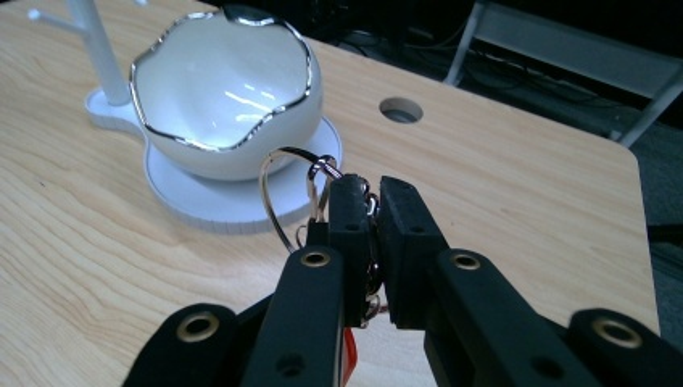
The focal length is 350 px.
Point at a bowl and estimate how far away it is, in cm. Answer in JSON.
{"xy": [226, 87], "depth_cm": 30.3}
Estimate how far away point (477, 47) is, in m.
1.88
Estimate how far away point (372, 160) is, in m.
0.33
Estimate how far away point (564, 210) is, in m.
0.31
